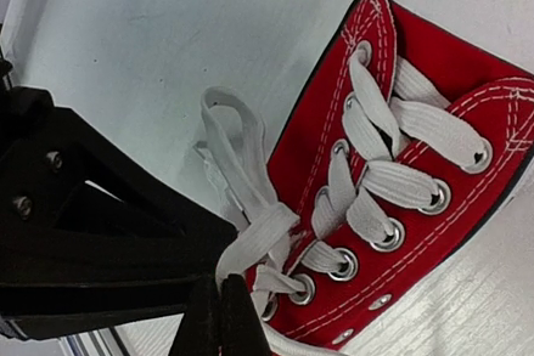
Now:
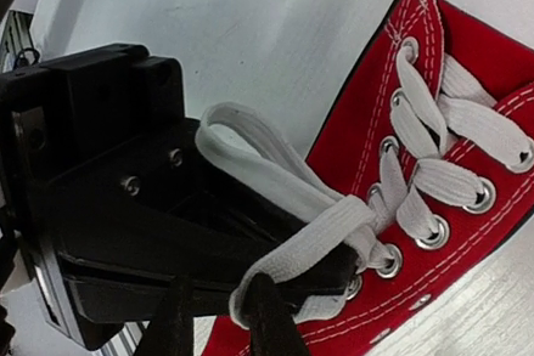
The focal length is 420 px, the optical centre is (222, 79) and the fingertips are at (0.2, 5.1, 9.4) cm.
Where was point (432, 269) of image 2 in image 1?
[388, 269]
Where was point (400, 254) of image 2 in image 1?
[355, 257]
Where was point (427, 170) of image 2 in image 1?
[378, 173]
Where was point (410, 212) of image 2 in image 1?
[361, 214]
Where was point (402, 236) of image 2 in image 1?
[354, 239]
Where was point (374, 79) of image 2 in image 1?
[329, 83]
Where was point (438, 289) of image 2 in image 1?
[398, 290]
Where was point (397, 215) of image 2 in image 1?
[347, 218]
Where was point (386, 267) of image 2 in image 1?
[339, 271]
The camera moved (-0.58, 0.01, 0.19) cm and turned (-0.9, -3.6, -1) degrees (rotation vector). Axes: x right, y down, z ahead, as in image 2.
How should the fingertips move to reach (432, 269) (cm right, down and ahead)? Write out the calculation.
Match in image 1: (388, 269)
Lens distortion: too large to triangulate
Estimated depth: about 9.8 cm
Right of the camera: about 5.8 cm
Down from the camera: about 5.3 cm
Offset = (right, down, depth) - fingertips = (5.8, 5.3, 9.8) - (0.2, 5.1, 9.4) = (5.6, 0.2, 0.4) cm
Between the fingers? no
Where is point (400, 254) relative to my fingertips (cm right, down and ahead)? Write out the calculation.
Match in image 1: (355, 257)
Lens distortion: too large to triangulate
Estimated depth: about 10.3 cm
Right of the camera: about 5.0 cm
Down from the camera: about 4.9 cm
Offset = (right, down, depth) - fingertips = (5.0, 4.9, 10.3) - (0.2, 5.1, 9.4) = (4.8, -0.2, 0.9) cm
Between the fingers? maybe
